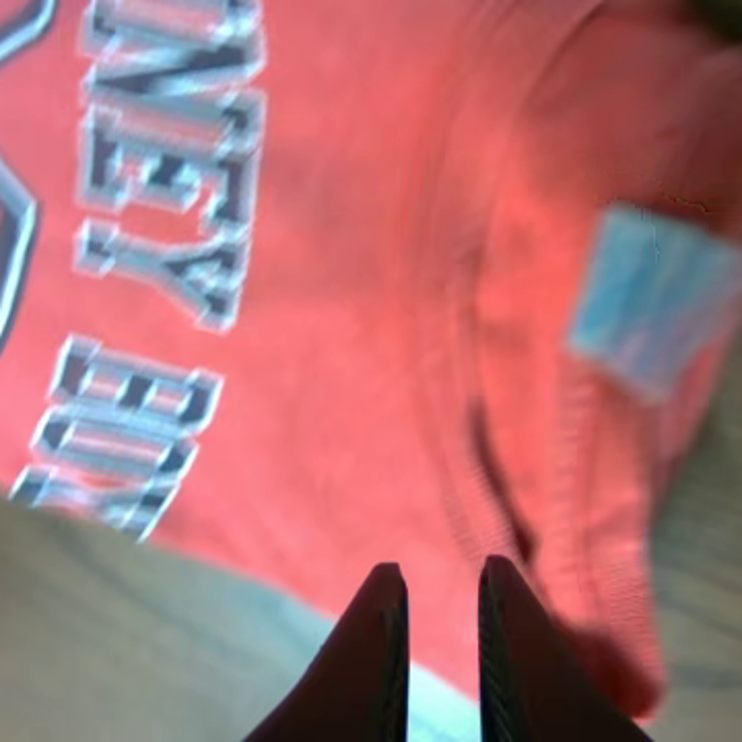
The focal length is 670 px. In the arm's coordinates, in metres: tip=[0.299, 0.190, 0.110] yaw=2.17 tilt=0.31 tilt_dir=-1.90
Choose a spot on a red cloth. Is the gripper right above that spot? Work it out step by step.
Red cloth: at (429, 308)
Going straight down, the gripper lands at: (505, 434)
Gap right in the image ~ -0.022 m
Gap up in the image ~ 0.035 m
Image right, in the arm's axes = (cos(yaw), sin(yaw)) = (cos(2.17), sin(2.17)) = (-0.564, 0.826)
Image up, in the arm's axes = (-sin(yaw), cos(yaw)) = (-0.826, -0.564)
Move = gap right * image right + gap up * image up = -0.022 * (-0.564, 0.826) + 0.035 * (-0.826, -0.564) = (-0.017, -0.038) m
Goal = tip + move = (0.299, 0.190) + (-0.017, -0.038) = (0.282, 0.152) m
Length of the move = sqrt((-0.017)**2 + (-0.038)**2) = 0.042 m
Lined up (within 0.02 m)? 0.042 >= 0.02, so no
